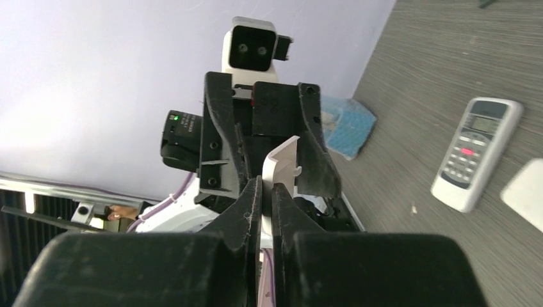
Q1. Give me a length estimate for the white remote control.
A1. About 13.2 cm

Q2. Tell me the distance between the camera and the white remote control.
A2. About 30.5 cm

